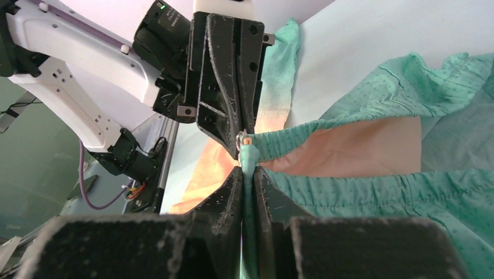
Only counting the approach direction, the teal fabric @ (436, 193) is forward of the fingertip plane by 2.4 centimeters.
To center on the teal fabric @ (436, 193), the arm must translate right.
